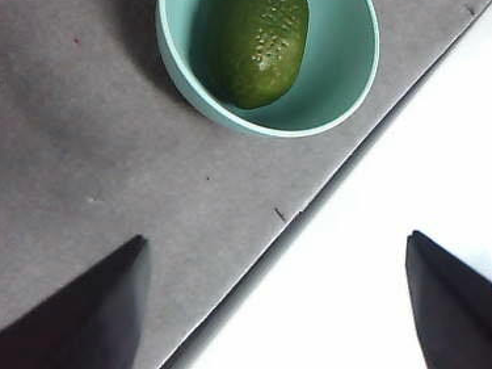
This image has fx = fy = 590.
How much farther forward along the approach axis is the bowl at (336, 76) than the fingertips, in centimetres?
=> 20.1 centimetres from the fingertips.
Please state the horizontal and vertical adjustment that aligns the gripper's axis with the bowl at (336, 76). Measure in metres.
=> It's 0.029 metres right and 0.026 metres down.
